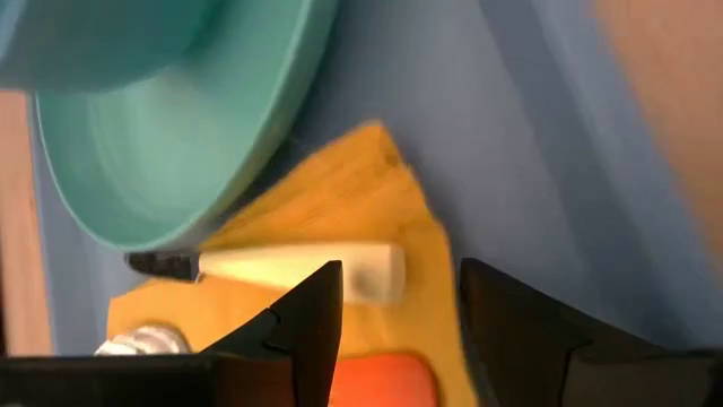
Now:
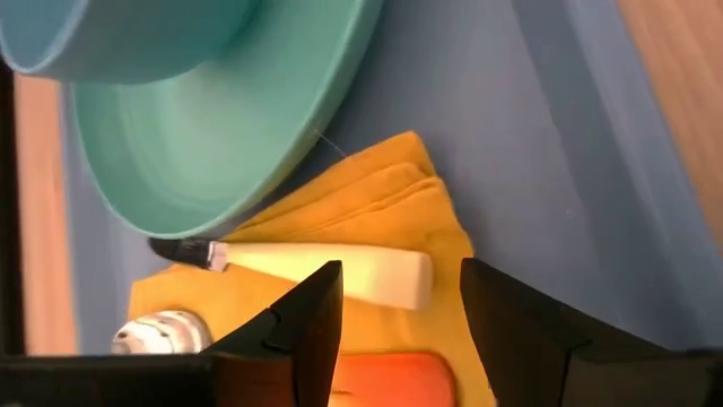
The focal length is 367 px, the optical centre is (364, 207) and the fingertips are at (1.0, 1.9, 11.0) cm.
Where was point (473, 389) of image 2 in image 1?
[455, 391]
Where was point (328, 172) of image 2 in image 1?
[296, 170]
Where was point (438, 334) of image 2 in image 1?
[417, 333]
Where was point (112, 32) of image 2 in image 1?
[59, 32]
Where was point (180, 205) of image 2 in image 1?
[149, 214]
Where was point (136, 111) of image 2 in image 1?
[104, 119]
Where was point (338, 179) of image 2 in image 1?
[306, 176]
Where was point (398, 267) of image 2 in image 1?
[372, 263]
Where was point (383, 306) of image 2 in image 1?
[359, 306]
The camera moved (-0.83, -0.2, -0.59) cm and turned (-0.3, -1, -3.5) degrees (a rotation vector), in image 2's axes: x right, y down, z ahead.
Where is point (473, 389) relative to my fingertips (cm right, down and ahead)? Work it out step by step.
In image 1: (455, 391)
Lens distortion: small
Without the rotation = (455, 391) rotated by (0.3, 1, 3.5) degrees = (450, 395)
Parallax in x = 450 - 473 = -23 px
Pixels from centre = 450 - 364 = 86 px
Depth = (focal length × move right - pixels from centre × move ahead) / parallax = (367 × (-0.83) - 86 × (-0.59)) / (-23) = (-304.61 - (-50.74)) / (-23) = -253.87 / (-23) = 11.0 cm
Right of the camera = (x - centre x) × depth / focal length = (473 - 364) × 11.0 / 367 = 3.3 cm
Down from the camera = (y - centre y) × depth / focal length = (389 - 207) × 11.0 / 367 = 5.5 cm
From the fingertips = (right, down, depth) - fingertips = (3.3, 5.5, 11.0) - (1.0, 1.9, 11.0) = (2.3, 3.6, 0.0) cm
If I closed now, would that point be between the fingertips? no
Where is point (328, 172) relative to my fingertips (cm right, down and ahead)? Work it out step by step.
In image 1: (296, 170)
Lens distortion: small
Without the rotation = (296, 170) rotated by (0.3, 1, 3.5) degrees = (305, 164)
Parallax in x = 305 - 328 = -23 px
Pixels from centre = 305 - 364 = -59 px
Depth = (focal length × move right - pixels from centre × move ahead) / parallax = (367 × (-0.83) - (-59) × (-0.59)) / (-23) = (-304.61 - 34.81) / (-23) = -339.42 / (-23) = 14.8 cm
Right of the camera = (x - centre x) × depth / focal length = (328 - 364) × 14.8 / 367 = -1.5 cm
Down from the camera = (y - centre y) × depth / focal length = (172 - 207) × 14.8 / 367 = -1.4 cm
From the fingertips = (right, down, depth) - fingertips = (-1.5, -1.4, 14.8) - (1.0, 1.9, 11.0) = (-2.5, -3.3, 3.8) cm
If I closed now, would that point be between the fingertips? no
